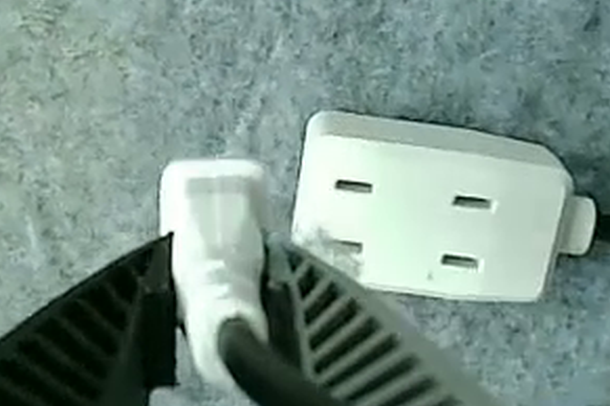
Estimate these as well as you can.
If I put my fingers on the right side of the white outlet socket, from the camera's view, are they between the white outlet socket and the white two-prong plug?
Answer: no
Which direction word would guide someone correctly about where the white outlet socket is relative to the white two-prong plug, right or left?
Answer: right
